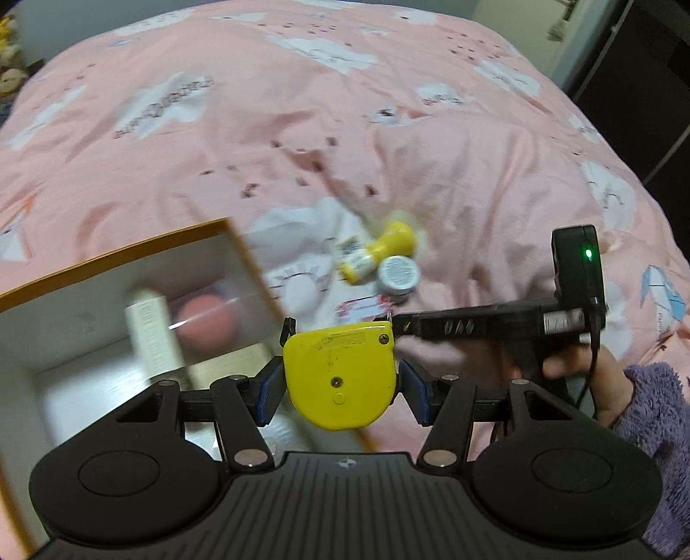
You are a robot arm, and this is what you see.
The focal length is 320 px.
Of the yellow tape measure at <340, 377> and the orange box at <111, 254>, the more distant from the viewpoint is the orange box.
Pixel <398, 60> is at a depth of 0.59 m.
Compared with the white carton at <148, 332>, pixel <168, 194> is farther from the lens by 0.09 m.
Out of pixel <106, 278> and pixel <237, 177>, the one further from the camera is pixel <237, 177>.
